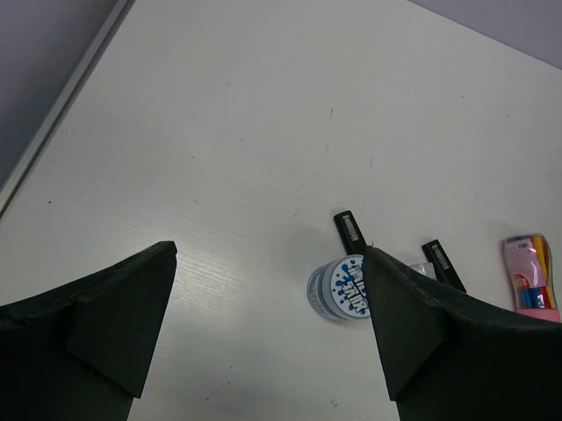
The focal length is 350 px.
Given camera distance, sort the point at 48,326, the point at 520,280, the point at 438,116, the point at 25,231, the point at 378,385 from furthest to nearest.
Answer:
the point at 438,116 > the point at 520,280 > the point at 378,385 > the point at 25,231 > the point at 48,326

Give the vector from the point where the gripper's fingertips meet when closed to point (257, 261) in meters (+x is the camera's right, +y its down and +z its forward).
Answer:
(-0.020, 0.038, 0.240)

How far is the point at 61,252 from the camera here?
1.150ft

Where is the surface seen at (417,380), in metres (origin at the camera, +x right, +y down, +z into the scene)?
(0.035, 0.043, 0.088)

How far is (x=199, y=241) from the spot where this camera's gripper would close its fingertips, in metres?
0.248

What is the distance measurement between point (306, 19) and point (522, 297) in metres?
0.479

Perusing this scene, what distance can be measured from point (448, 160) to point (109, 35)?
48.2 cm

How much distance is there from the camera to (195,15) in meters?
0.463

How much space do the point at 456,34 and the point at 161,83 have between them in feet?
1.566

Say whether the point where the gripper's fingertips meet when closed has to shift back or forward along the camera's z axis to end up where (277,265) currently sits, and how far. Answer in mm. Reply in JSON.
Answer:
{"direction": "forward", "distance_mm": 244}

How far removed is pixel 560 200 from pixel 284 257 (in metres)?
0.436

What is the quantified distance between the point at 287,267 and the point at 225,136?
6.96 inches

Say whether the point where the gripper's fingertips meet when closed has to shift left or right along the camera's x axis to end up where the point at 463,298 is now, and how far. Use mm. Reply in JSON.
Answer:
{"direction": "right", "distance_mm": 53}

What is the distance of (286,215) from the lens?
412 mm

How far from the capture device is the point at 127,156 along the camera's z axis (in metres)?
0.392

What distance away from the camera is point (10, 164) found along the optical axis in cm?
38.8

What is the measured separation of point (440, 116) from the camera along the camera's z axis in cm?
50.5

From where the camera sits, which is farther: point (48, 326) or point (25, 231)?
point (25, 231)

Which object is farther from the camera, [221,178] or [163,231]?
[221,178]

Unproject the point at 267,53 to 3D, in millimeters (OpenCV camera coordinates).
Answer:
(-19, -221, 471)

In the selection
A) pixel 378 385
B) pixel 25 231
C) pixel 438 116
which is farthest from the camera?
pixel 438 116

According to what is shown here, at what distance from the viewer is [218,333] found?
0.361 m

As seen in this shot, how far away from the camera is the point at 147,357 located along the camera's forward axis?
121 millimetres

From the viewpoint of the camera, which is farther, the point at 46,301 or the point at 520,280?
the point at 520,280

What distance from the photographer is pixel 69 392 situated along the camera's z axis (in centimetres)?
7.8

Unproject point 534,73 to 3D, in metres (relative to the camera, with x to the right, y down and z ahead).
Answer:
(0.429, -0.238, 0.577)

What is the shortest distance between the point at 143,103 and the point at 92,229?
0.161 meters
